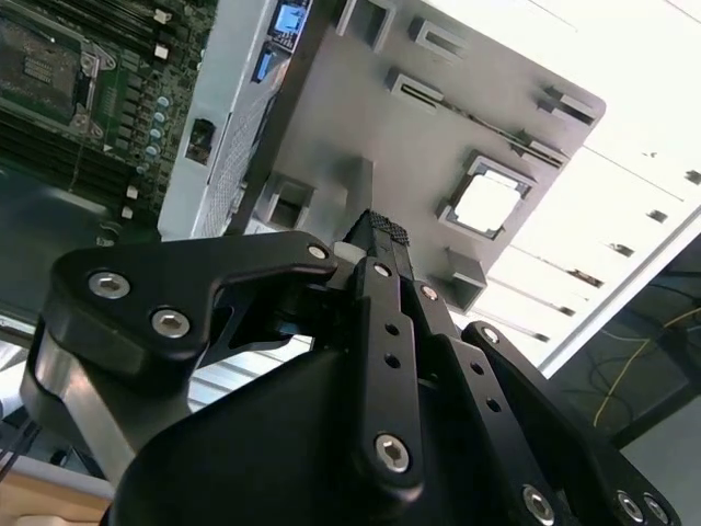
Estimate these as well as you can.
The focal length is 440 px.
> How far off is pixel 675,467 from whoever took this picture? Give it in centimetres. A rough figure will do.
158 cm
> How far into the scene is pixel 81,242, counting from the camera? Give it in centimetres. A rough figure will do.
33 cm
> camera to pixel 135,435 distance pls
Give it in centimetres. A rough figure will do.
6 cm
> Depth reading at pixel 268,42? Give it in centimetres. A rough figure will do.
18 cm
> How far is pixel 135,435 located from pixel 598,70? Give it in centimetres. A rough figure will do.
37 cm
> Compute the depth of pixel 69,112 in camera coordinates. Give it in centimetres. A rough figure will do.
33 cm
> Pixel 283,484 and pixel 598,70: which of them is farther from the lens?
pixel 598,70
